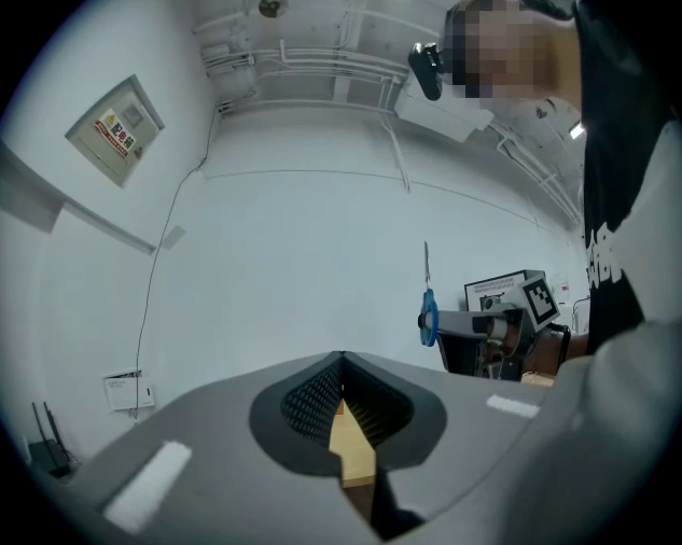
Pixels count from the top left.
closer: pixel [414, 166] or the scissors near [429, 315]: The scissors near [429, 315]
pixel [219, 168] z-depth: 100.4 cm
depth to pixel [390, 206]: 110.0 cm
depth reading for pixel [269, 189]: 101.9 cm
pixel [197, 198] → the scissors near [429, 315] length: 153.7 cm
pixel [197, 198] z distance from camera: 92.8 cm
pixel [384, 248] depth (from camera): 101.2 cm
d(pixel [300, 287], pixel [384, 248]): 57.0 cm
